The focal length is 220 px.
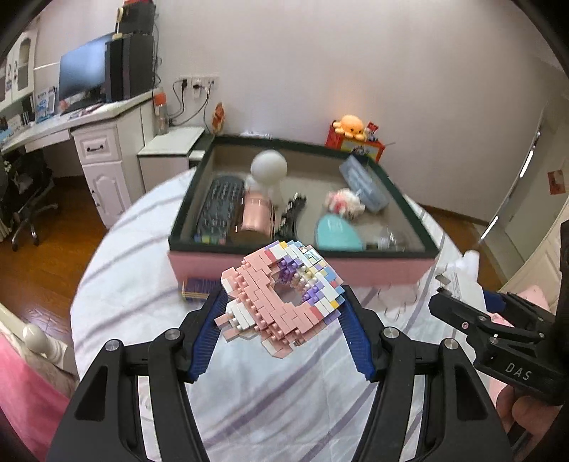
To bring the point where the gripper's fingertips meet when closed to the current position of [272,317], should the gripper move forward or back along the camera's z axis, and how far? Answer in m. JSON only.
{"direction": "back", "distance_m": 0.040}

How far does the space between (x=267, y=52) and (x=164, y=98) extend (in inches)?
26.16

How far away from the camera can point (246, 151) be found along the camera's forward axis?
0.34 metres

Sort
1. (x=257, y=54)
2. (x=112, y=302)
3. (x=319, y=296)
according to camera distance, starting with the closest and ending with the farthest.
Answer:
(x=319, y=296), (x=112, y=302), (x=257, y=54)

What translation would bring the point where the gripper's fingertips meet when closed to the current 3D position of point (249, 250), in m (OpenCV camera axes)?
(-0.023, -0.022, 0.040)

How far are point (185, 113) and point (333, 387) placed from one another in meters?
1.49

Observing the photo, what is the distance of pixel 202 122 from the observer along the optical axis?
121.8 cm

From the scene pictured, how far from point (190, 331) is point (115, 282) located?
0.543ft

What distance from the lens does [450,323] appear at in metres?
0.11

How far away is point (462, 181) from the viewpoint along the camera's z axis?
160.5 centimetres

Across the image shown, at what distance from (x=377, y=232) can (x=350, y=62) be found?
1286mm

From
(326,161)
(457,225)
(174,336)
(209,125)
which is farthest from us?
(457,225)

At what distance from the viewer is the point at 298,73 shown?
1044 millimetres

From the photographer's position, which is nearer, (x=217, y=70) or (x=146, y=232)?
(x=146, y=232)

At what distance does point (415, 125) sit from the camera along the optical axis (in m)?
1.26

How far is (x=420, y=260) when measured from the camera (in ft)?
0.67

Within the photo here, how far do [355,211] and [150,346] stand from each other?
0.28 meters

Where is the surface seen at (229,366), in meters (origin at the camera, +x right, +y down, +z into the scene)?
(-0.040, 0.105, 0.147)

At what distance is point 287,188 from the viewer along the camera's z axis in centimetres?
33.4

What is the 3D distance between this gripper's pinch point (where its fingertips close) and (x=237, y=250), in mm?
56

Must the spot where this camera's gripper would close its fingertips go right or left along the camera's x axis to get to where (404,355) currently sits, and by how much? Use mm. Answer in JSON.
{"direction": "right", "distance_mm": 43}

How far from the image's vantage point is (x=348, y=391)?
0.14m

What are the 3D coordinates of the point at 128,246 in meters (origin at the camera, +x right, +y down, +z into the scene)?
(-0.174, 0.014, 0.208)

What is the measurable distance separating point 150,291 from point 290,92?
1.34m

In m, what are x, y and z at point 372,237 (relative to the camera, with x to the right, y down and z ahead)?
(0.128, 0.005, 0.283)

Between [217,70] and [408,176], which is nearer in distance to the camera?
[217,70]

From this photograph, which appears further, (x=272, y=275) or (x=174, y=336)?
(x=272, y=275)
